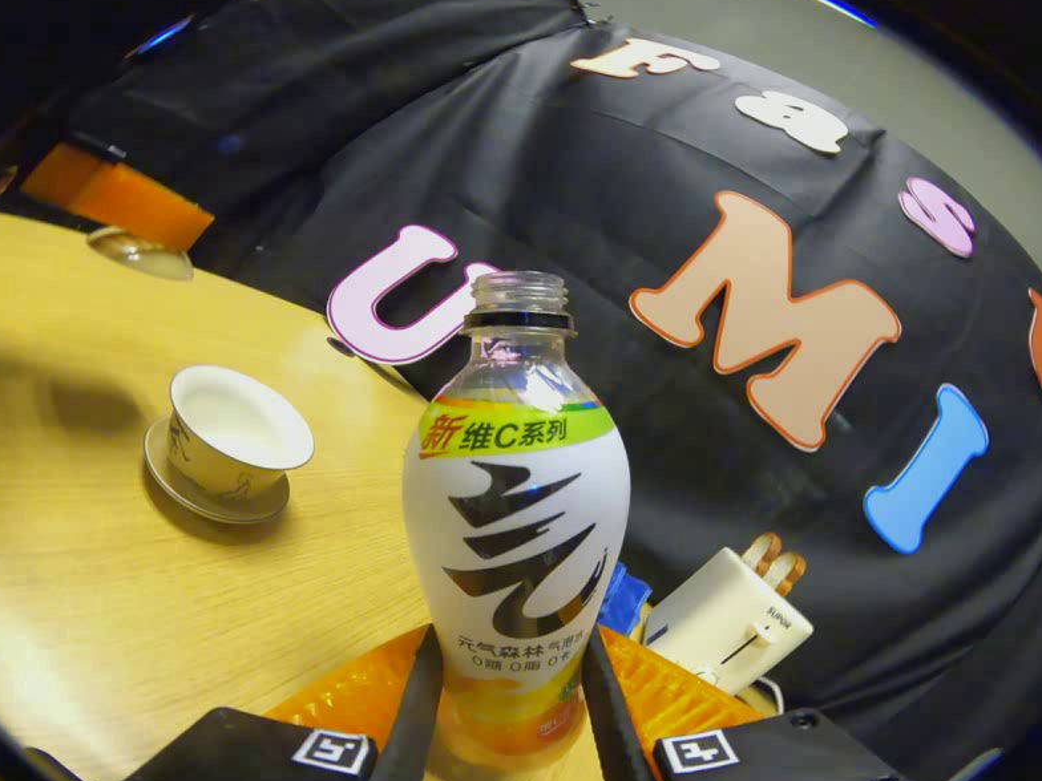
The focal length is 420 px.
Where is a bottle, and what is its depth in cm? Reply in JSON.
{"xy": [519, 458], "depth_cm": 8.8}
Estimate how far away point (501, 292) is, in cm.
9.7
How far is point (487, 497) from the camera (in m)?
0.087
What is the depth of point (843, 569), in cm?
45.4
